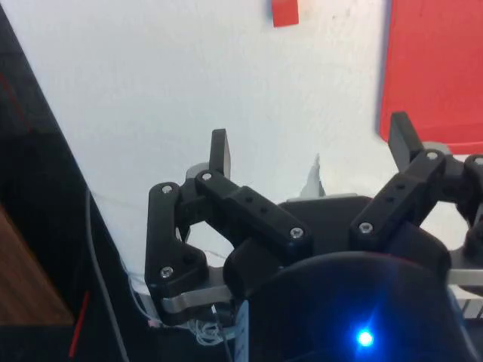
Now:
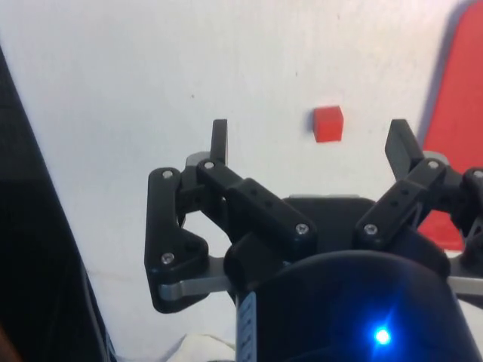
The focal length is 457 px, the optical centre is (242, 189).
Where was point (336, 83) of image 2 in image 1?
out of view
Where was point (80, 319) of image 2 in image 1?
[111, 255]
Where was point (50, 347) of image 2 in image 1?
[84, 279]
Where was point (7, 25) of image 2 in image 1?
out of view
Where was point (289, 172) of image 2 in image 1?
[259, 69]
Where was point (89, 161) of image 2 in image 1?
[66, 63]
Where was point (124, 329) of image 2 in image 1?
[132, 247]
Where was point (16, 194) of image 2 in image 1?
[60, 148]
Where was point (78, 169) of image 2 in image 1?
[58, 72]
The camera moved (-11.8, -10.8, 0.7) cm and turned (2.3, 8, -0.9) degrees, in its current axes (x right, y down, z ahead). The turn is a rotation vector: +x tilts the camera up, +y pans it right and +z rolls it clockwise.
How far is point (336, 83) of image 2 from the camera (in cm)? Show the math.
Match in image 1: out of view, so can't triangulate
Depth by eye ≈ 50.2 cm
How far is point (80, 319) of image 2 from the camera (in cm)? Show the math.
Match in image 1: (111, 255)
Lens distortion: small
With the camera's turn undone = (111, 255) rotated by (-2.3, -8, 0.9) degrees = (36, 275)
Shift in x = 36 - 80 = -44 px
Pixels from centre = 36 - 242 = -206 px
Depth = (focal length × move right - pixels from centre × move ahead) / shift = (457 × (-11.8) - (-206) × 0.7) / (-44) = (-5392.6 - (-144.2)) / (-44) = -5248.4 / (-44) = 119.3 cm
